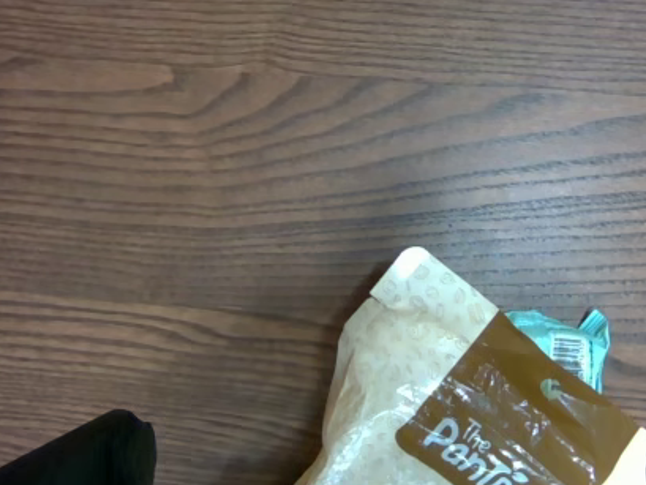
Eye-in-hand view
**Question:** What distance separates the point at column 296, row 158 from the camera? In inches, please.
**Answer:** Close to 10.4 inches.

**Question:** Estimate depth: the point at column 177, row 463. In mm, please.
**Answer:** It's about 267 millimeters away.

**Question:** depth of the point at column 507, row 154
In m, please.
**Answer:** Approximately 0.245 meters.

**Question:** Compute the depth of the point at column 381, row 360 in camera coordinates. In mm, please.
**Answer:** I'd say 189 millimeters.

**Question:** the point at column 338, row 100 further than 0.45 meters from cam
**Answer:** No

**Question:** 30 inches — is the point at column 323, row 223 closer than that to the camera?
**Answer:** Yes

